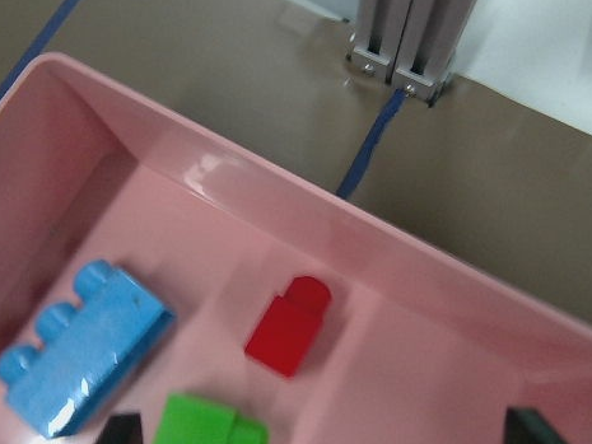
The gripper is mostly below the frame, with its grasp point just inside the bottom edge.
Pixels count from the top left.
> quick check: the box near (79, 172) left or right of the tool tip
Left.
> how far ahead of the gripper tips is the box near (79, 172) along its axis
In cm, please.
22.6cm.
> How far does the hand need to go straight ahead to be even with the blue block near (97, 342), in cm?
16.4cm.
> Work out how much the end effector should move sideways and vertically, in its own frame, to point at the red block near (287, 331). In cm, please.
Left: 0.7cm and down: 2.7cm.
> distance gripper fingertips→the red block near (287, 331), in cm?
16.4cm.
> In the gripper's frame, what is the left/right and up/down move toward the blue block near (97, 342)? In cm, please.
Left: 11.1cm and down: 3.4cm.
